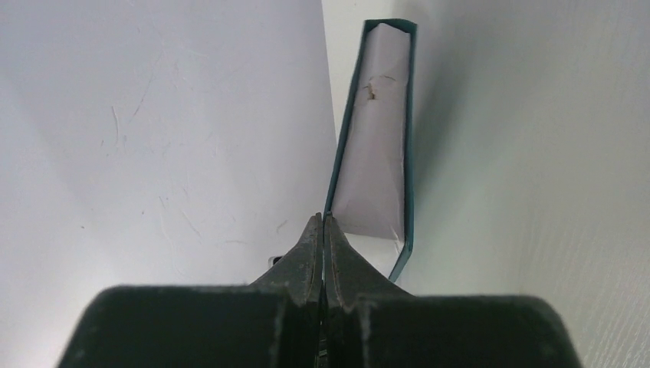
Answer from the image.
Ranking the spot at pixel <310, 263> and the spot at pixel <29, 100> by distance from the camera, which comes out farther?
The spot at pixel <29, 100>.

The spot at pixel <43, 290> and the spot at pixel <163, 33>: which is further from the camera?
The spot at pixel <43, 290> sits farther back.

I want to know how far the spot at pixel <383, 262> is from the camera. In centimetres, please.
Around 15 cm.

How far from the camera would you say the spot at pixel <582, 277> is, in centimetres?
Looks like 17 cm.

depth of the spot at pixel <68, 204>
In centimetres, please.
54 cm, roughly.

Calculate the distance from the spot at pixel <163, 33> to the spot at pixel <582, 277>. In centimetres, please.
The distance is about 55 cm.

